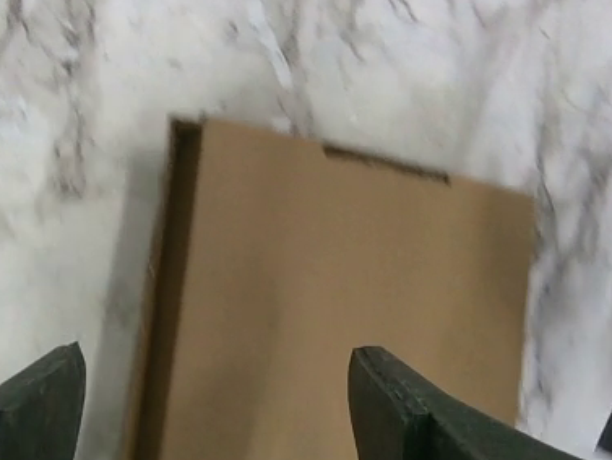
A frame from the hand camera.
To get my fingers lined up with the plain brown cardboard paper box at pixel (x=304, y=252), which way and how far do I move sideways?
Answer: Right by 2.6 cm
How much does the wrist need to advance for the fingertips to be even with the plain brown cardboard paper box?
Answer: ~5.3 cm
